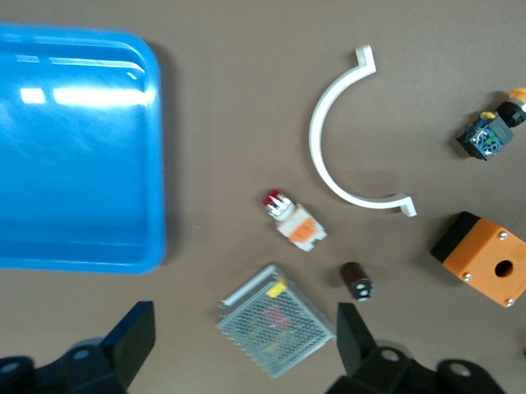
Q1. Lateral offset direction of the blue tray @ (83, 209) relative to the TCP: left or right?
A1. left

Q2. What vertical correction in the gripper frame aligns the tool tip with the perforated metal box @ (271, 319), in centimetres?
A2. 10.3 down

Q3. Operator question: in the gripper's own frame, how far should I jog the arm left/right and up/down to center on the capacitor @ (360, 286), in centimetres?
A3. 12.0 to the right, then 5.6 down

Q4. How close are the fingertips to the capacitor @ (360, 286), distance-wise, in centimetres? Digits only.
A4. 24.0

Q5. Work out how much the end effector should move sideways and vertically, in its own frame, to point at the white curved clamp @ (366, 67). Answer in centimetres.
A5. 11.5 to the right, then 18.6 up

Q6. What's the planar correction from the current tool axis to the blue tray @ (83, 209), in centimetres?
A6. 21.2 to the left, then 3.1 up

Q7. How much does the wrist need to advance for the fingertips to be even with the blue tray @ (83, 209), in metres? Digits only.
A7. 0.224

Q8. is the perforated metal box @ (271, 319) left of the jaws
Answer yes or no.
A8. no

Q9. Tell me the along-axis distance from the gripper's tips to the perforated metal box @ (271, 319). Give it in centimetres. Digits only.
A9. 21.6

